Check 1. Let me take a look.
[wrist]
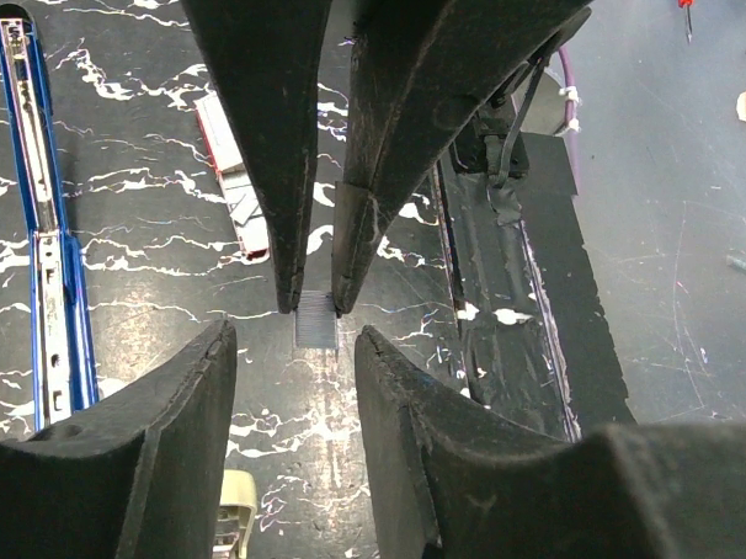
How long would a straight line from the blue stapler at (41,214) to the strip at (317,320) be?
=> 255 mm
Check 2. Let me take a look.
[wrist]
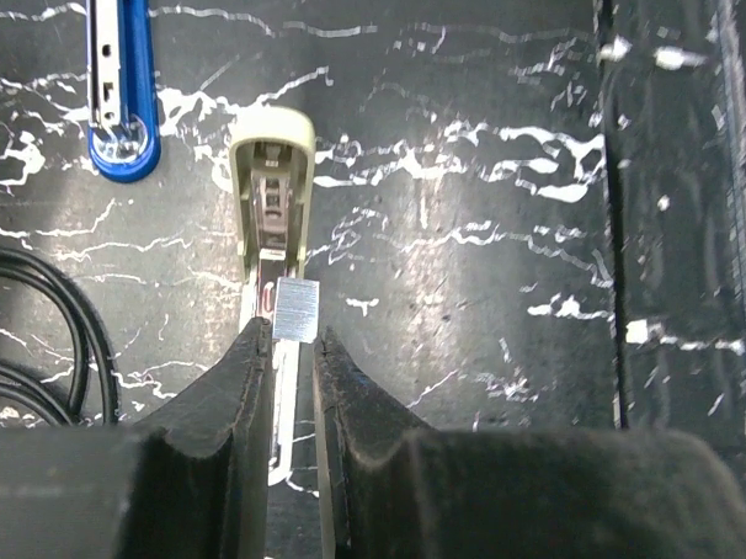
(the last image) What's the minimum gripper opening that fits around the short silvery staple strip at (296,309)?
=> 12 mm
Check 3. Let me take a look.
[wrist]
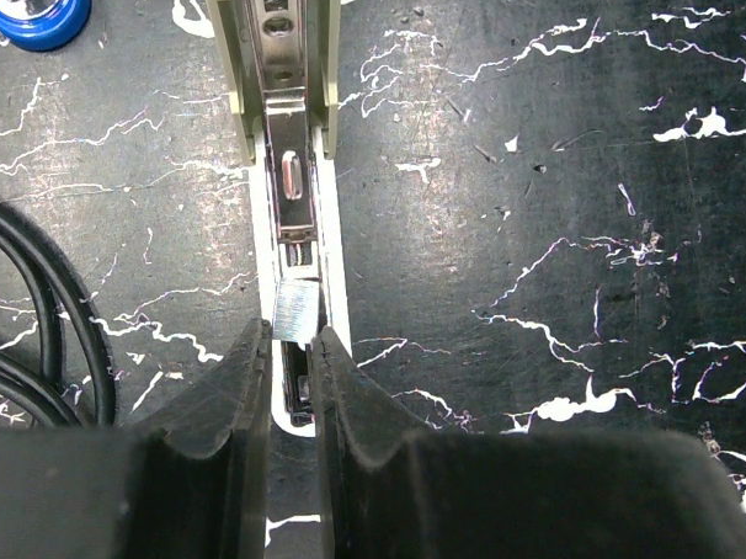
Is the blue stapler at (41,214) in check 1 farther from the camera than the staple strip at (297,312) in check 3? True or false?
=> true
